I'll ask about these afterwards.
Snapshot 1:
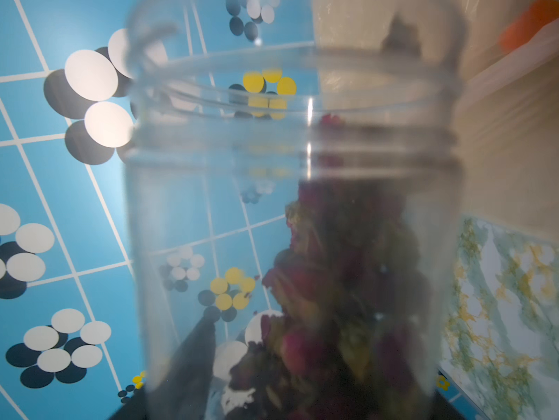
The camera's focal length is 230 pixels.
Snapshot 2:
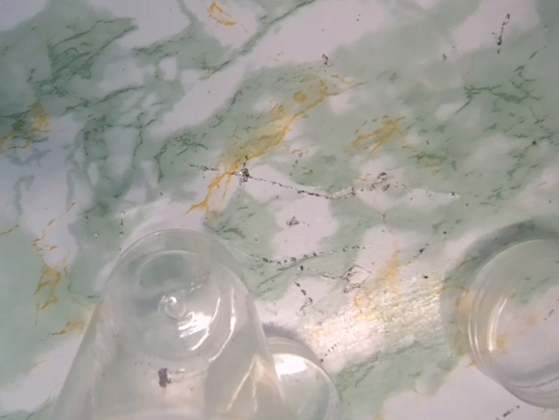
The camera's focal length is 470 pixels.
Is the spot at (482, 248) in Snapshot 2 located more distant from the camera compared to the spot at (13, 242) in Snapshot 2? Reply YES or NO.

YES.

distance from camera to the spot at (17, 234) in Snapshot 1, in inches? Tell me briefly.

Depth: 13.0 inches.

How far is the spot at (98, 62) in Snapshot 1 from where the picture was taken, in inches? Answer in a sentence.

I'd estimate 11.6 inches.

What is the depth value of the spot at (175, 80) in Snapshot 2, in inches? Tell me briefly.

Roughly 7.3 inches.

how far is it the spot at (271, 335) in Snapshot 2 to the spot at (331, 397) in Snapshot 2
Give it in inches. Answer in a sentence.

They're about 1.5 inches apart.

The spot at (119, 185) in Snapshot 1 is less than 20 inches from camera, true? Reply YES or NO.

YES.

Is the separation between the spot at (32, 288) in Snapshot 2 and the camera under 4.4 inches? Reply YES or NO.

NO.

